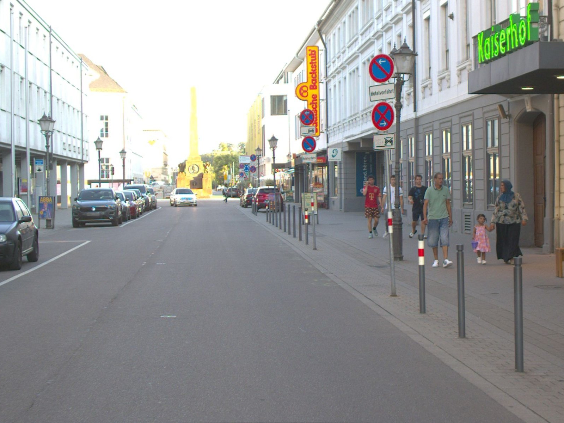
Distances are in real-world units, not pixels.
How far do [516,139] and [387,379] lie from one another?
2127 centimetres

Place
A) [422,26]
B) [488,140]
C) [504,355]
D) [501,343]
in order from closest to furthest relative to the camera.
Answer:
[504,355] → [501,343] → [488,140] → [422,26]

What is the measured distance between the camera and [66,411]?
8.34 meters

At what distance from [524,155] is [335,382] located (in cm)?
2077

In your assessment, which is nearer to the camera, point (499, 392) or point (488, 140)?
point (499, 392)

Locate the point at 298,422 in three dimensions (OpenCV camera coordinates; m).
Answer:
(0.10, 1.37, 7.93)

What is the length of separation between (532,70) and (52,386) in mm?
13313

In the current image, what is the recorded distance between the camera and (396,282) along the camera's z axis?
64.0ft

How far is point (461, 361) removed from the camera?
10.9m

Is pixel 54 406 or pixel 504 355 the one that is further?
pixel 504 355

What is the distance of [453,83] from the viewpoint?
38163mm

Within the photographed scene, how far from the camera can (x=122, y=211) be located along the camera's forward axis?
47.8 metres

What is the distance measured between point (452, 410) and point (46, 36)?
6399 centimetres

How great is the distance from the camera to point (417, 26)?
44.5 m

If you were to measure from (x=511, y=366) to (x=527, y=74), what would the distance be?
1106 cm

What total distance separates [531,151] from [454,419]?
2188 centimetres

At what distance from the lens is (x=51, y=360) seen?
10737 millimetres

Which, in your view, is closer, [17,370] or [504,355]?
[17,370]

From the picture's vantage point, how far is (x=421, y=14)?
144 feet

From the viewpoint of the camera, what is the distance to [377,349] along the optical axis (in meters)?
11.5

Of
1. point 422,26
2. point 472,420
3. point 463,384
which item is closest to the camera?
point 472,420

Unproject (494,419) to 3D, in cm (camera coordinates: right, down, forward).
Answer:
(143, 139, 815)

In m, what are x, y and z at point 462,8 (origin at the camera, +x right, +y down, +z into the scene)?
(5.43, -6.07, 36.32)
